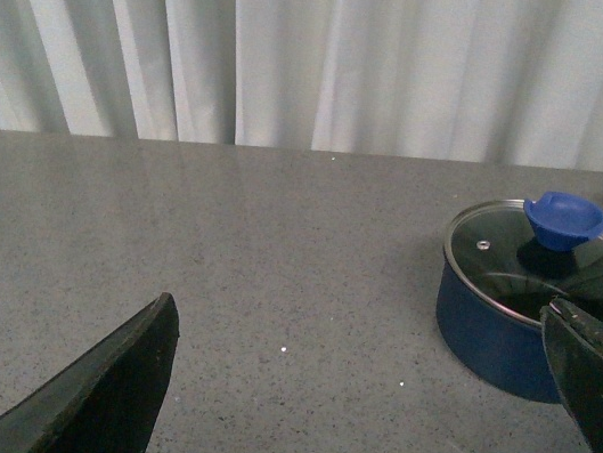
How far does the camera sit from the pot? 34.1 centimetres
